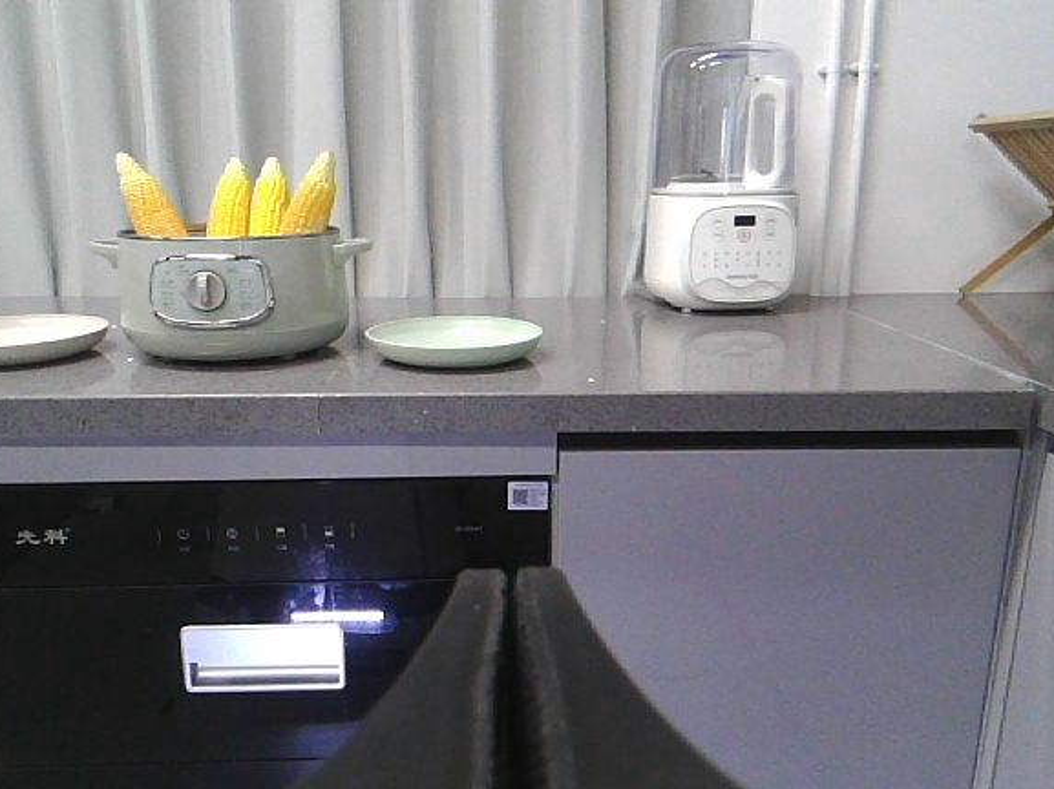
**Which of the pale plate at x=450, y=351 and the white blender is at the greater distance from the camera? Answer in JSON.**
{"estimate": "white blender"}

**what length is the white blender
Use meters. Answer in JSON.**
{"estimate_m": 0.362}

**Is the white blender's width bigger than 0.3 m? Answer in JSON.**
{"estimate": false}

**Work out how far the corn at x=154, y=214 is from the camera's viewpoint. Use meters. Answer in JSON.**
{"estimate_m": 0.995}

